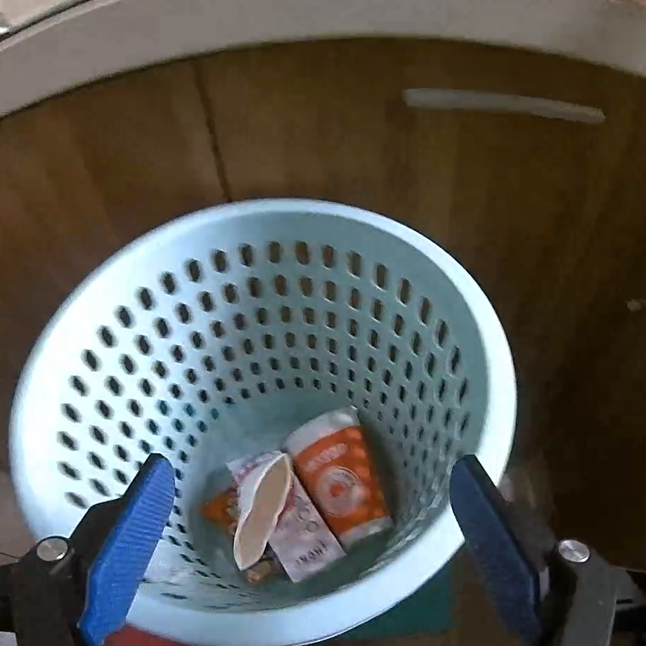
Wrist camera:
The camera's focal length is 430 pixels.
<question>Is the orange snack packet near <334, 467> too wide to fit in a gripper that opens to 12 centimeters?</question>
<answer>no</answer>
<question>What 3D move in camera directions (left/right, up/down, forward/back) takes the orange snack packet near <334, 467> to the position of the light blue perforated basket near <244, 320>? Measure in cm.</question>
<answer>left 7.5 centimeters / up 12.6 centimeters / back 1.6 centimeters</answer>
